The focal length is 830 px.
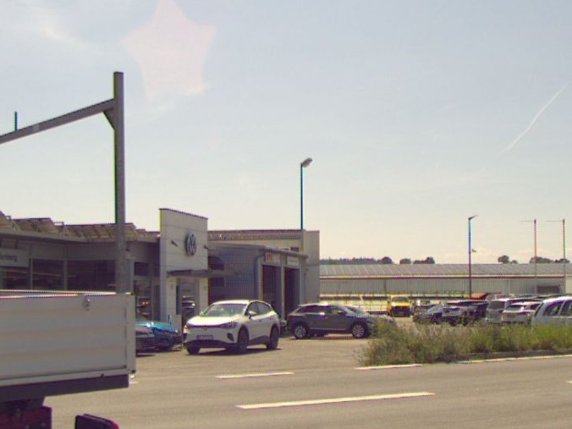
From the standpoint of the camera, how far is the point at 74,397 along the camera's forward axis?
15.4ft

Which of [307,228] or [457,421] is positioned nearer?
[457,421]

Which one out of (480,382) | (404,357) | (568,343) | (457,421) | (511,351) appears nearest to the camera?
(457,421)

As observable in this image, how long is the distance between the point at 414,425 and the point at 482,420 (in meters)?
1.00

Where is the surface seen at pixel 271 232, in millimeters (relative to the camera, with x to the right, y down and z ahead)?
(-1344, 1506, 71517)

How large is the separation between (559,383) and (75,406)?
9.29 m

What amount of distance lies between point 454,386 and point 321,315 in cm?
2515

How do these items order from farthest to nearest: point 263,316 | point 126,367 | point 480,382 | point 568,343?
point 263,316 > point 568,343 > point 480,382 > point 126,367

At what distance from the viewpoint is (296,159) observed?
175 ft

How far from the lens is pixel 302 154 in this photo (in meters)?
52.6

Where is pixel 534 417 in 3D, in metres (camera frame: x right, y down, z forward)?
(2.72, 2.15, 9.32)

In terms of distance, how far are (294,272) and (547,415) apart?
4201cm

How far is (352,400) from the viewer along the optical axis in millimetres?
10380

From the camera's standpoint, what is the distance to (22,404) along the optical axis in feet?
14.6

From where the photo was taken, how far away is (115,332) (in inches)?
170

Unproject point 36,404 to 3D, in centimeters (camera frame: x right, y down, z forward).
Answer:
(-141, 103, 456)

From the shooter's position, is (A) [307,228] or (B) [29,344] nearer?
(B) [29,344]

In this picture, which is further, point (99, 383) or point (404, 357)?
point (404, 357)

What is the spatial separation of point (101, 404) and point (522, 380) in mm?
9111

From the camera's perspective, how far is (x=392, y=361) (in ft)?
49.3

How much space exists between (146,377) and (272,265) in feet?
140

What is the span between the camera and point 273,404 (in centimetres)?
998

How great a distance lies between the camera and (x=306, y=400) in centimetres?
1019
